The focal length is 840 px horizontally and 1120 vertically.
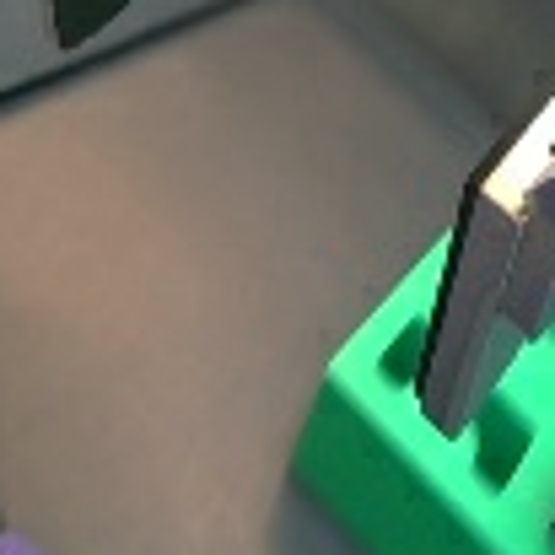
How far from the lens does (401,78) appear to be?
572mm

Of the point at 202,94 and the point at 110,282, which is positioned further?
the point at 202,94

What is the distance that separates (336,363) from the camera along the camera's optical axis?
0.340 meters

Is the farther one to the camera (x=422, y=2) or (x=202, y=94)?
(x=422, y=2)

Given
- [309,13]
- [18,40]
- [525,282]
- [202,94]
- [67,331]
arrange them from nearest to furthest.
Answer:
[525,282] < [67,331] < [18,40] < [202,94] < [309,13]

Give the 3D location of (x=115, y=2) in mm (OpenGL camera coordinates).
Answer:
(-32, 40, -165)

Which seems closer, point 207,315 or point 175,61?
point 207,315

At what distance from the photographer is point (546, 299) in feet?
0.361

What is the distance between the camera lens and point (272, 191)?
0.466 m

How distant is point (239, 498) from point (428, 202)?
21.3 centimetres

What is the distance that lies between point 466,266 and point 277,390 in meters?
0.278

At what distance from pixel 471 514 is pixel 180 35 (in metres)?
0.298

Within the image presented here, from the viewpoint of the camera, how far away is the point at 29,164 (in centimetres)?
41.7

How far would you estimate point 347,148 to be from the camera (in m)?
0.510

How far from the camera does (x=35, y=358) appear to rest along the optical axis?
35.5cm

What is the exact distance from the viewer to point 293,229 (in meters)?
0.455

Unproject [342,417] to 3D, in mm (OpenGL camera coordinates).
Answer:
(26, -43, -340)

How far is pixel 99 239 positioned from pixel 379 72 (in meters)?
0.238

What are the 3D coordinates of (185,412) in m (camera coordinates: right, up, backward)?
(-0.041, -0.044, -0.366)

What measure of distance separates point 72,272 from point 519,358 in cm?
20.4

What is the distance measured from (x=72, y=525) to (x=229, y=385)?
9.2 centimetres

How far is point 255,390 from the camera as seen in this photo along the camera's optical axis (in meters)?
0.385

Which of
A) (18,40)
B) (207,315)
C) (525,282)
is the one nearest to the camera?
(525,282)
